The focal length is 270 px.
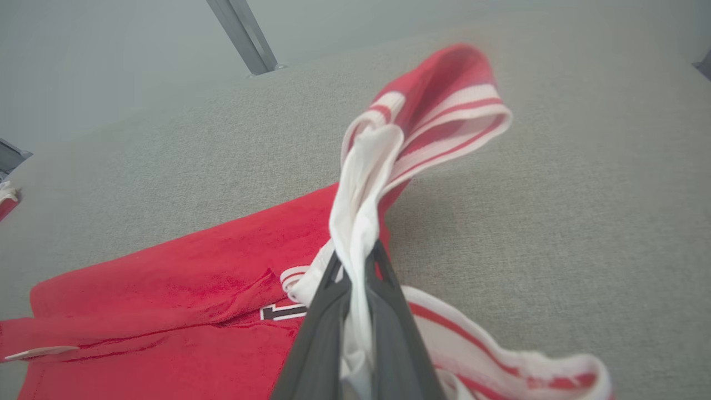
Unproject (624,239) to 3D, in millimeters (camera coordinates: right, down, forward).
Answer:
(155, 10, 153)

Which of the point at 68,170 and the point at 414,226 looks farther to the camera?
the point at 68,170

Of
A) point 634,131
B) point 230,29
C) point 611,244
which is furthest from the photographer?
point 230,29

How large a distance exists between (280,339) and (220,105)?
0.302 m

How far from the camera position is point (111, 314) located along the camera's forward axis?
0.656ft

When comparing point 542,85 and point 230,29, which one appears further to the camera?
point 230,29

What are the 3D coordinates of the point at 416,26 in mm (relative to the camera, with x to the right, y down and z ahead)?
(118, -385, 532)

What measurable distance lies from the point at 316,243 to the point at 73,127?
3.527 ft

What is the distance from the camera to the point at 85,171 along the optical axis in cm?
34.5

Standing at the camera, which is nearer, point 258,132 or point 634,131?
point 634,131

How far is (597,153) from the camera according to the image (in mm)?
183

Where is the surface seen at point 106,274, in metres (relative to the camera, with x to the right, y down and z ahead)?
(-0.202, 0.042, 0.216)

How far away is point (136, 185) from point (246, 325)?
224mm

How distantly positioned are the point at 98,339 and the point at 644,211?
37.3 cm

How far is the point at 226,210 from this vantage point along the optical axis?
0.758 feet

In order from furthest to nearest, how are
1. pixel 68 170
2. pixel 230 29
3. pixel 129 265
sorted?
pixel 230 29
pixel 68 170
pixel 129 265

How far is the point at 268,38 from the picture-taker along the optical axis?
0.579 m

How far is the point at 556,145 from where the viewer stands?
0.193 m

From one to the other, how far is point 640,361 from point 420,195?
0.144 metres

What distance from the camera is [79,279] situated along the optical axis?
222mm

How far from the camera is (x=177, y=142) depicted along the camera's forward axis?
31.1 centimetres

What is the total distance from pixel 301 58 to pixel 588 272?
0.653 metres

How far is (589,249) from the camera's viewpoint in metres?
0.156
